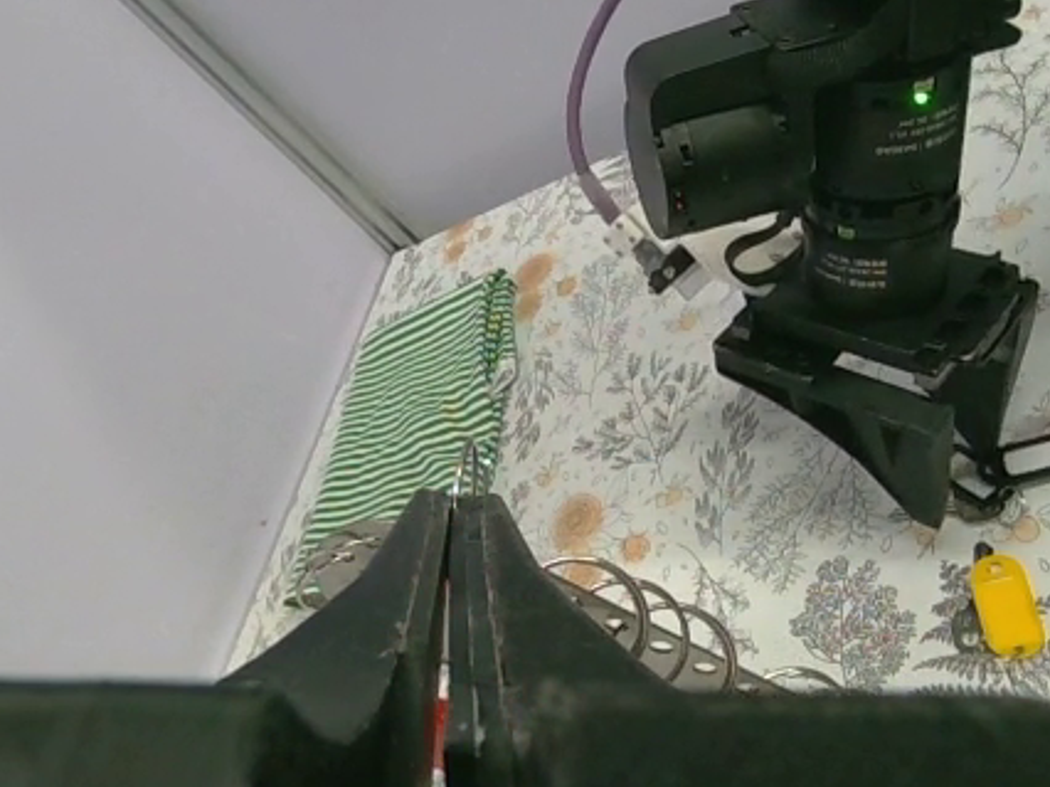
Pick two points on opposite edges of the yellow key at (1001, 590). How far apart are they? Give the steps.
True size ≈ 4.6 cm
Opposite edges: (991, 553), (1021, 658)
Size in pixels = sqrt((1021 - 991)^2 + (658 - 553)^2) = 109 px
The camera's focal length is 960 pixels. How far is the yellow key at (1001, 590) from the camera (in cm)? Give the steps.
Distance = focal length * true size / size in pixels = 960 * 4.6 / 109 = 40.5 cm
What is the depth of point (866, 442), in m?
0.410
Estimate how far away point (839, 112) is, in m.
0.337
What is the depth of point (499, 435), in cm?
71.6
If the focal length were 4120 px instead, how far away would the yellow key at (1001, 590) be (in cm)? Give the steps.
Distance = focal length * true size / size in pixels = 4120 * 4.6 / 109 = 173.9 cm
